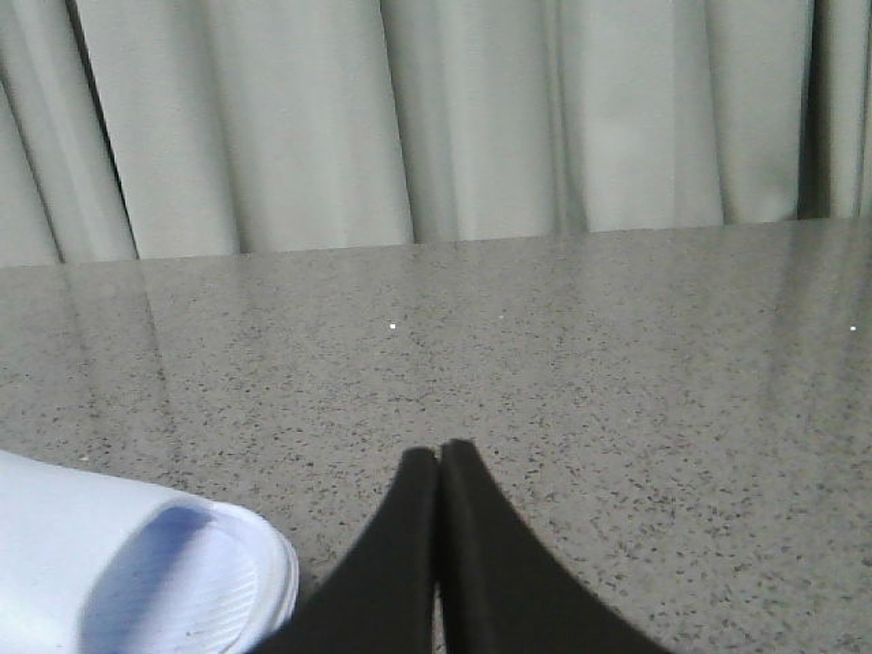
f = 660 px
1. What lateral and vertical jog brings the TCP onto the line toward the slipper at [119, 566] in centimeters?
9.3 to the left, then 6.6 down
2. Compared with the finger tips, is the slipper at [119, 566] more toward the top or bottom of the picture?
bottom
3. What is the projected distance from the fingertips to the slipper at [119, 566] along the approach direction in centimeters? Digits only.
5.9
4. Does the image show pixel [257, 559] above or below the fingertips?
below
